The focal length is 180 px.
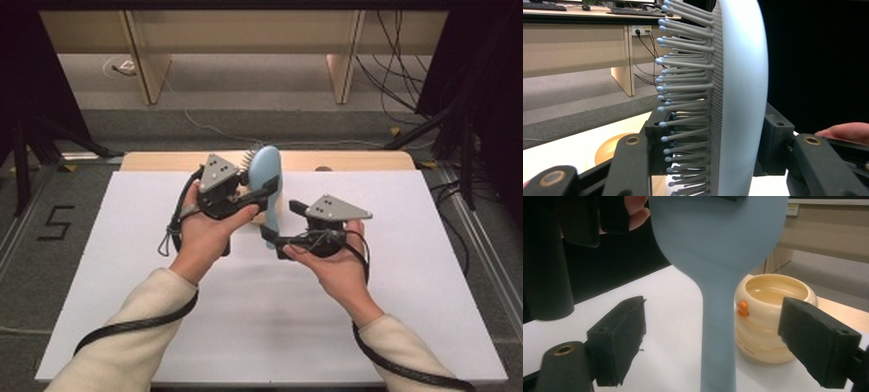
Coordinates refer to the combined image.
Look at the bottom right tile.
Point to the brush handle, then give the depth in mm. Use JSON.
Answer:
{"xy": [718, 330], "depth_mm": 98}

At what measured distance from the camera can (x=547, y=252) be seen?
0.09 m

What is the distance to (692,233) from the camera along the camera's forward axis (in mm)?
83

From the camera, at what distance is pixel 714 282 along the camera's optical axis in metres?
0.09

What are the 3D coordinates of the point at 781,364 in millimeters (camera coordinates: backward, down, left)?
(-248, 99, -121)

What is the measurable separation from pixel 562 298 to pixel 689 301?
307mm

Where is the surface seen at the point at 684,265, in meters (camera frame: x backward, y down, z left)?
(-0.090, -0.015, 0.006)

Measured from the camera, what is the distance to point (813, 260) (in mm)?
2012

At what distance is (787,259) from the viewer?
2.02m

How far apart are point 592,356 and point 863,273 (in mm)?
2347

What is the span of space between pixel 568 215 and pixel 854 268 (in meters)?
2.40

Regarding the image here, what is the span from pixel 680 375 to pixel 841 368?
0.20m

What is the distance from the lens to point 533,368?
27.6 centimetres

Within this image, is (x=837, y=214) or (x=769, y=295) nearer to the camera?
(x=769, y=295)

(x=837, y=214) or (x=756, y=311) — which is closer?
(x=756, y=311)

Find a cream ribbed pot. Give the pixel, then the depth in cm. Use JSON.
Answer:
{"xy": [771, 319], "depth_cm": 20.4}

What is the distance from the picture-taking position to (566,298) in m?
0.10

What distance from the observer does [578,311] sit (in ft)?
1.31

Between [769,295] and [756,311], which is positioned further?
[769,295]
